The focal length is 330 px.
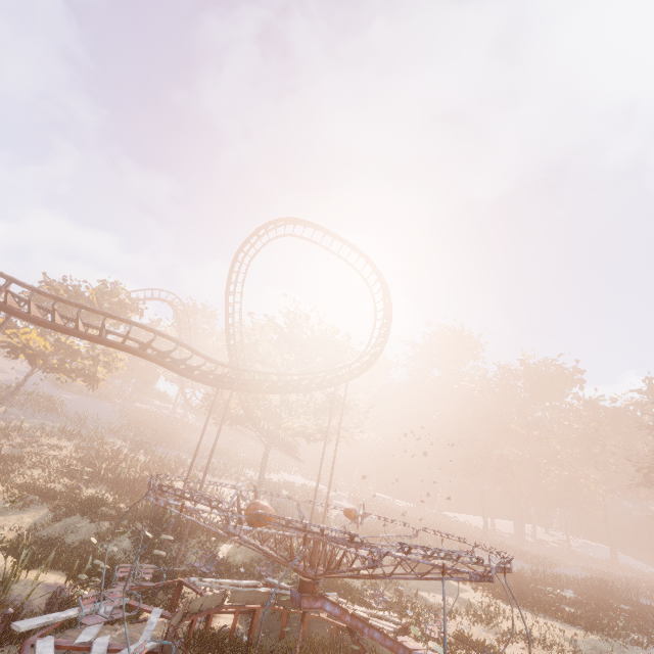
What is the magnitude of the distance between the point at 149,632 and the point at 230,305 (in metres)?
20.4

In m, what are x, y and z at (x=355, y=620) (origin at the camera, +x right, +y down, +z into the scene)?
(0.80, 8.32, 9.26)

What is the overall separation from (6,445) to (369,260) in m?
32.5

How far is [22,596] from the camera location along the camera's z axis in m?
10.3

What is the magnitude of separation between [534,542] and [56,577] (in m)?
92.4

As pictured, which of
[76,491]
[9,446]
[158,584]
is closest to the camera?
[158,584]

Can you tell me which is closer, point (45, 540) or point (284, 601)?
point (284, 601)

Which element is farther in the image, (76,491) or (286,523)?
(76,491)

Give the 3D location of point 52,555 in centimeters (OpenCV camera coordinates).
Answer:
(-1009, 840, 1203)

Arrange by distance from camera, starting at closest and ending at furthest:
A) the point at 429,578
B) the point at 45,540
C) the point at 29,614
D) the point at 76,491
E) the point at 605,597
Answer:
the point at 429,578, the point at 29,614, the point at 45,540, the point at 76,491, the point at 605,597

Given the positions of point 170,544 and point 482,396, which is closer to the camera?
point 170,544

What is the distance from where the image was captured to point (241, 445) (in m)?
70.0

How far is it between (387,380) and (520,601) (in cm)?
5046

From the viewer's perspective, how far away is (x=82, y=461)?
27812 millimetres

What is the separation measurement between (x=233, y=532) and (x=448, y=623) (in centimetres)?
1567

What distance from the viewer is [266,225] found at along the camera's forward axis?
2592 centimetres

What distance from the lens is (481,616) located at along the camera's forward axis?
16297 mm

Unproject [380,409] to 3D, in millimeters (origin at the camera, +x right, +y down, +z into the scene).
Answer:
(10151, 15565, 61875)

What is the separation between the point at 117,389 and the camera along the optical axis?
236ft

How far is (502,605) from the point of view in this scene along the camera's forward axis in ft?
62.2

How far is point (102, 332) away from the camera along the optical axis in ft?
47.2

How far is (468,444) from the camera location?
57.8 meters

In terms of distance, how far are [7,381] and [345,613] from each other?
5514 centimetres
